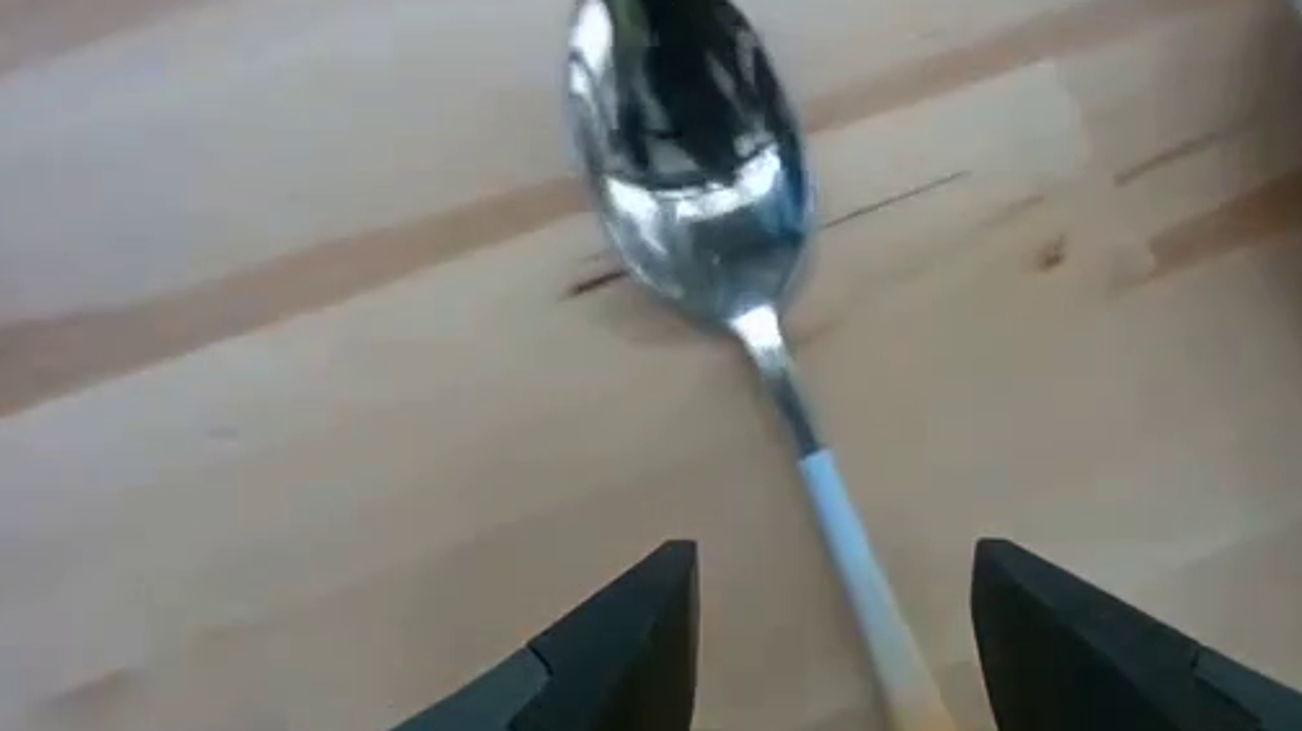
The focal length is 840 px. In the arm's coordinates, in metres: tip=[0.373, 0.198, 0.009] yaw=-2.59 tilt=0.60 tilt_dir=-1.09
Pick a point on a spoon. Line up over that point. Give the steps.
Spoon: pixel (680, 114)
Spot straight below the gripper: (838, 585)
Offset right in the image ≈ -0.022 m
Offset up in the image ≈ 0.067 m
Image right, in the arm's axes = (cos(yaw), sin(yaw)) = (cos(-2.59), sin(-2.59)) = (-0.852, -0.524)
Image up, in the arm's axes = (-sin(yaw), cos(yaw)) = (0.524, -0.852)
Move = offset right * image right + offset up * image up = -0.022 * (-0.852, -0.524) + 0.067 * (0.524, -0.852) = (0.054, -0.046) m
Target = tip + move = (0.373, 0.198) + (0.054, -0.046) = (0.427, 0.152) m
Length of the move = sqrt(0.054^2 + (-0.046)^2) = 0.071 m
Already lined up (within 0.02 m)? 0.071 >= 0.02, so no
